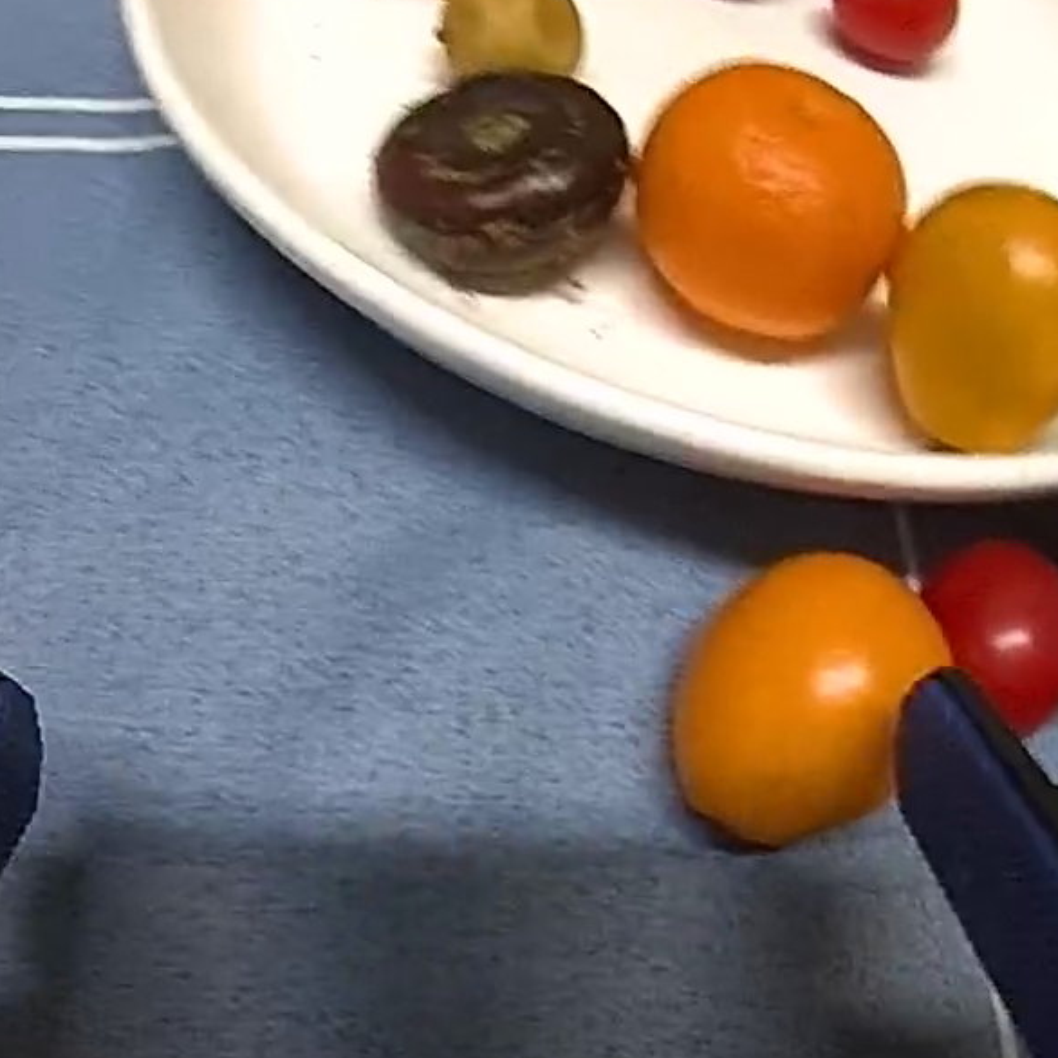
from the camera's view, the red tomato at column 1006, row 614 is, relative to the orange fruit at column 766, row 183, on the right.
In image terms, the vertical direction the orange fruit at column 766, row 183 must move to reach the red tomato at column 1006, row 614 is down.
